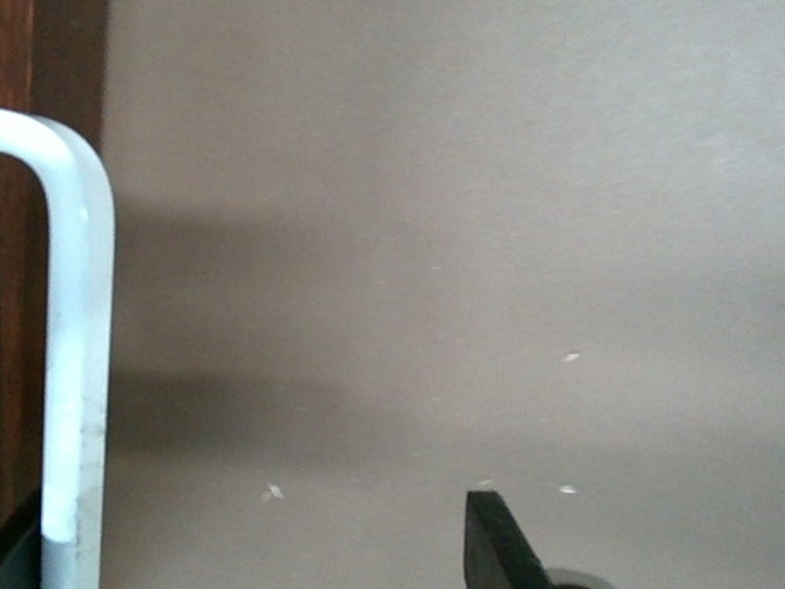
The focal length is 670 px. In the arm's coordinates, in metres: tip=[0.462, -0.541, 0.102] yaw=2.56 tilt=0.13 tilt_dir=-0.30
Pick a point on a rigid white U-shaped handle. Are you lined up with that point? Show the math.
Rigid white U-shaped handle: pixel (79, 372)
Spot straight below the gripper: (321, 389)
Error right in the image ≈ -0.027 m
Error up in the image ≈ 0.049 m
Image right, in the arm's axes = (cos(yaw), sin(yaw)) = (cos(2.56), sin(2.56)) = (-0.836, 0.549)
Image up, in the arm's axes = (-sin(yaw), cos(yaw)) = (-0.549, -0.836)
Move = error right * image right + error up * image up = -0.027 * (-0.836, 0.549) + 0.049 * (-0.549, -0.836) = (-0.004, -0.056) m
Target = tip + move = (0.462, -0.541) + (-0.004, -0.056) = (0.458, -0.597) m
Length of the move = sqrt((-0.004)^2 + (-0.056)^2) = 0.056 m
Lined up (within 0.02 m)? 0.056 >= 0.02, so no
